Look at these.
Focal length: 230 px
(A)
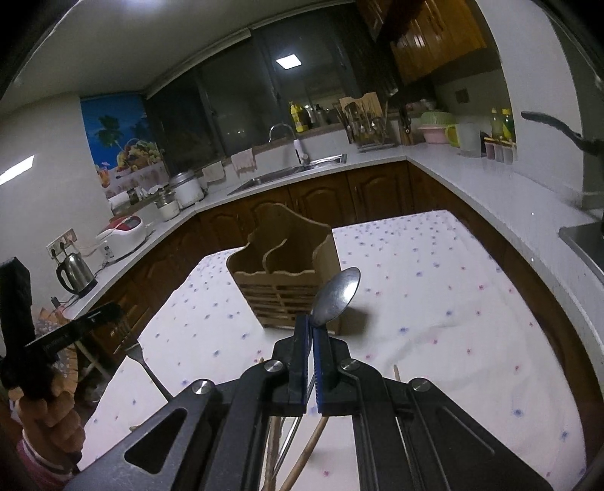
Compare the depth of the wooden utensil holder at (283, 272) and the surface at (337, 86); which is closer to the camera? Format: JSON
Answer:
{"estimate": "wooden utensil holder at (283, 272)"}
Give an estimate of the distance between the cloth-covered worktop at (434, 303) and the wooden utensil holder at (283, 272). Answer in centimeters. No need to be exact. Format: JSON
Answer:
{"estimate_cm": 23}
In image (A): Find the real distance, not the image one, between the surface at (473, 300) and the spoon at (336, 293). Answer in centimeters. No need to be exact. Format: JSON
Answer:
{"estimate_cm": 29}
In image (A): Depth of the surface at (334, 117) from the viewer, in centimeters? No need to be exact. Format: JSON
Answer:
{"estimate_cm": 156}
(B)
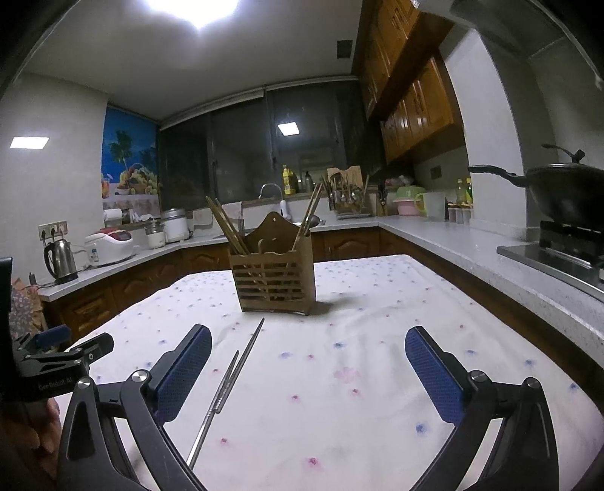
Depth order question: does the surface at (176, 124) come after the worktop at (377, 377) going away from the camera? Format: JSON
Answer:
{"estimate": true}
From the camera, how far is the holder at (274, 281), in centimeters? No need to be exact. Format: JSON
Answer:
{"estimate_cm": 41}
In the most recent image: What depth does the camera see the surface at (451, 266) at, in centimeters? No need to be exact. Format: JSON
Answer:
{"estimate_cm": 50}
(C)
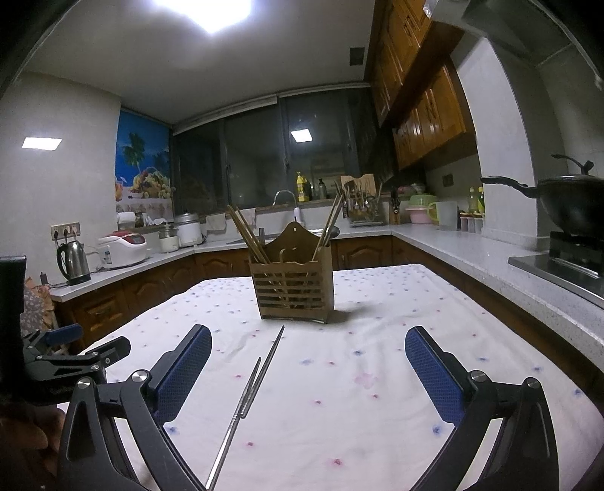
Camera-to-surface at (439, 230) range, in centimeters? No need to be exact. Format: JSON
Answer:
{"estimate_cm": 108}
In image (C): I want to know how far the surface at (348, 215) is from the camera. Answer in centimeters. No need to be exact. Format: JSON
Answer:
{"estimate_cm": 176}
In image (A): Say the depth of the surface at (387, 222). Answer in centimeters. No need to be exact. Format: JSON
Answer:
{"estimate_cm": 58}
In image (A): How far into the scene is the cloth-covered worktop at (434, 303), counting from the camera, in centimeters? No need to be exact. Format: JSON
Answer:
{"estimate_cm": 31}
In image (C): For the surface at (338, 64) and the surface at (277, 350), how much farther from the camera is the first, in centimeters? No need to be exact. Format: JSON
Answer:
{"estimate_cm": 116}
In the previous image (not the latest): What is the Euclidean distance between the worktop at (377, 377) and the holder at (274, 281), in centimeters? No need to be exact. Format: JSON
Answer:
{"estimate_cm": 25}
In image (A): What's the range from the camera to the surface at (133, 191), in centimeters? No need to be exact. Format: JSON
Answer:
{"estimate_cm": 147}
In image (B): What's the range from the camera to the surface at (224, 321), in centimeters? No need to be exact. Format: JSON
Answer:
{"estimate_cm": 40}
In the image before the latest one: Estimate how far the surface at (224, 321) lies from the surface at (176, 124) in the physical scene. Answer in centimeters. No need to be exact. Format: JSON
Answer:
{"estimate_cm": 267}
